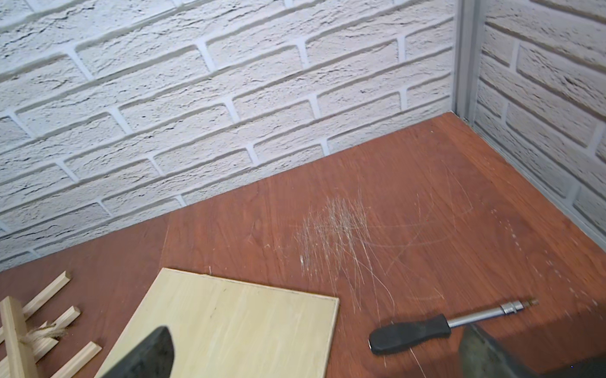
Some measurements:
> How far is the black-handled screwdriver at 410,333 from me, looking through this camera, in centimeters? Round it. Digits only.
31
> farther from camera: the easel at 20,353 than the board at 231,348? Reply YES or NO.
YES.
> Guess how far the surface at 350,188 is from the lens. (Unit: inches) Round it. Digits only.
20
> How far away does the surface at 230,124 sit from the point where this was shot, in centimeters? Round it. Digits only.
50
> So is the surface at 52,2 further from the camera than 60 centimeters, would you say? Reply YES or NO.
NO.
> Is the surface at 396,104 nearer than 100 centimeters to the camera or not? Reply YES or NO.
YES.
